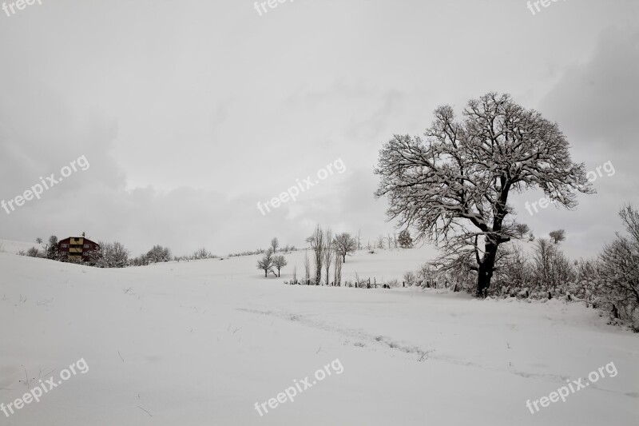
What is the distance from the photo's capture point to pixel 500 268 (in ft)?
48.8

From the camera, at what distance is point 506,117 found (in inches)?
575

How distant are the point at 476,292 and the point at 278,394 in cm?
1427

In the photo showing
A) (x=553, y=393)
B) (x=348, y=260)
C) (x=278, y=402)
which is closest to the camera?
(x=278, y=402)

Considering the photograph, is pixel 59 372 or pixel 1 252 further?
pixel 1 252

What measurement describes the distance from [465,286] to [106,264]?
1948 inches

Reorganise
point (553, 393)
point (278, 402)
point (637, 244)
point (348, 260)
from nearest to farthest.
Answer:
1. point (278, 402)
2. point (553, 393)
3. point (637, 244)
4. point (348, 260)

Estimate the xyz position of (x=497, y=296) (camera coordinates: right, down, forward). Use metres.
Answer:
(8.78, 4.14, 14.00)

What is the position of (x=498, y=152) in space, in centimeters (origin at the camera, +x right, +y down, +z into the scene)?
(898, -305, 1425)

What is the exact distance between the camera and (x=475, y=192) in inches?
532

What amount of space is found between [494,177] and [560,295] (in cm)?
609

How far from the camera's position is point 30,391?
3.04 metres

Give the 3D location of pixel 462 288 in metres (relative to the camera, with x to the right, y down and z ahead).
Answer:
(8.48, 4.44, 16.75)

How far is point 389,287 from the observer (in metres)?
20.3

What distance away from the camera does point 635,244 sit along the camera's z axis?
29.6 ft

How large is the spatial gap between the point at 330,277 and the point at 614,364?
2473cm

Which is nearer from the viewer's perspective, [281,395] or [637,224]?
[281,395]

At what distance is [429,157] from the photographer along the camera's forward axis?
14992 mm

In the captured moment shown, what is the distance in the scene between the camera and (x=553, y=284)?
14461mm

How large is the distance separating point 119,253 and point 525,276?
52696 millimetres

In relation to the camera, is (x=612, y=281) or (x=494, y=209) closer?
(x=612, y=281)

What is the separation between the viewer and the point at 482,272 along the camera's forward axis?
1470 cm

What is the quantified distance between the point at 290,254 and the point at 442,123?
39.9m
